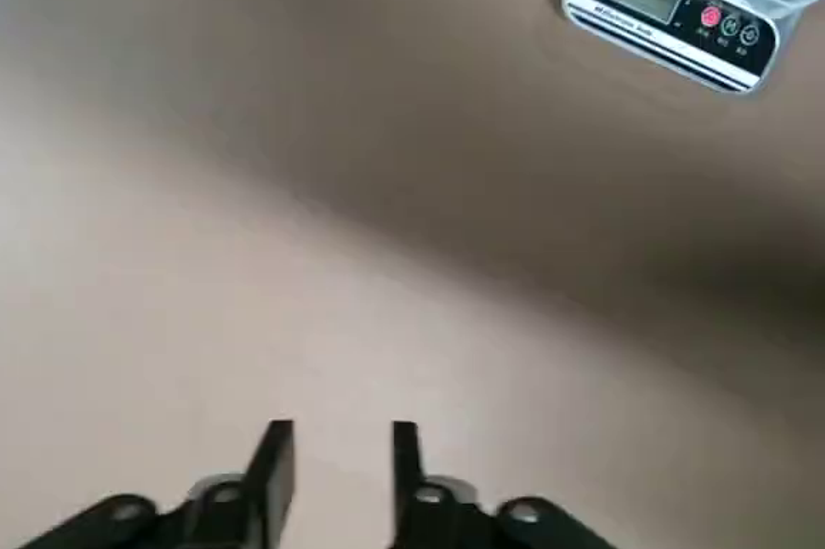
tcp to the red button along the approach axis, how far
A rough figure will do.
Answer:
22cm
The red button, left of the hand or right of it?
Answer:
right
